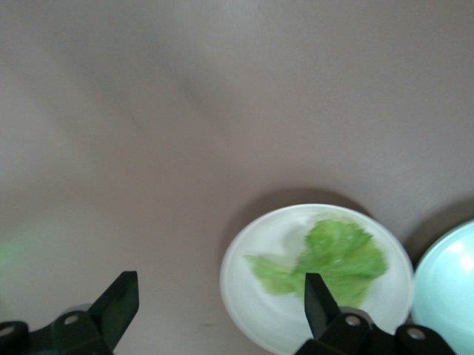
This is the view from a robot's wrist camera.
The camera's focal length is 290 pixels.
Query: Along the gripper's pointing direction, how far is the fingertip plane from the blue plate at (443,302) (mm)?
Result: 171mm
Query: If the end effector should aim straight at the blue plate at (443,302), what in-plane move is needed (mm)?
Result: 256mm right / 101mm down
